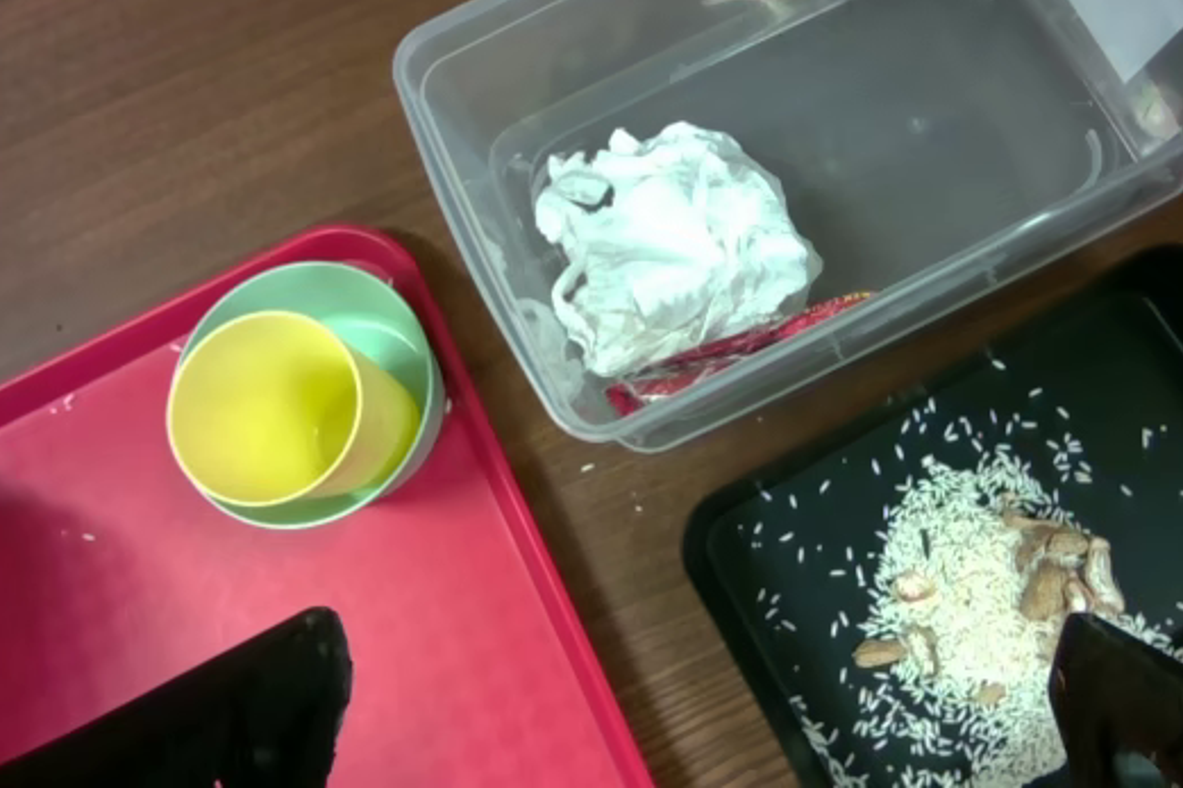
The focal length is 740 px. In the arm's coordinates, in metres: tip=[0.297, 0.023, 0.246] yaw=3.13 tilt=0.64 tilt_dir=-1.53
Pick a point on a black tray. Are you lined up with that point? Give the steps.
Black tray: pixel (1152, 348)
Going straight down, the gripper lands at: (719, 565)
Gap right in the picture ≈ 0.207 m
Gap up in the picture ≈ 0.103 m
Picture right, in the arm's axes = (cos(yaw), sin(yaw)) = (cos(3.13), sin(3.13)) = (-1.000, 0.012)
Picture up, in the arm's axes = (-sin(yaw), cos(yaw)) = (-0.012, -1.000)
Move = gap right × picture right + gap up × picture up = 0.207 × (-1.000, 0.012) + 0.103 × (-0.012, -1.000) = (-0.208, -0.101) m
Goal = tip + move = (0.297, 0.023) + (-0.208, -0.101) = (0.089, -0.078) m
Distance to move = √((-0.208)² + (-0.101)²) = 0.231 m
Lined up (within 0.02 m)? 0.231 ≥ 0.02, so no
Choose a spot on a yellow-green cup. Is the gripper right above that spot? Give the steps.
Yellow-green cup: pixel (289, 414)
Going straight down, the gripper lands at: (719, 565)
Gap right in the picture ≈ -0.195 m
Gap up in the picture ≈ 0.066 m
Picture right, in the arm's axes = (cos(yaw), sin(yaw)) = (cos(3.13), sin(3.13)) = (-1.000, 0.012)
Picture up, in the arm's axes = (-sin(yaw), cos(yaw)) = (-0.012, -1.000)
Move = gap right × picture right + gap up × picture up = -0.195 × (-1.000, 0.012) + 0.066 × (-0.012, -1.000) = (0.194, -0.068) m
Goal = tip + move = (0.297, 0.023) + (0.194, -0.068) = (0.491, -0.045) m
Distance to move = √(0.194² + (-0.068)²) = 0.206 m
Lined up (within 0.02 m)? 0.206 ≥ 0.02, so no
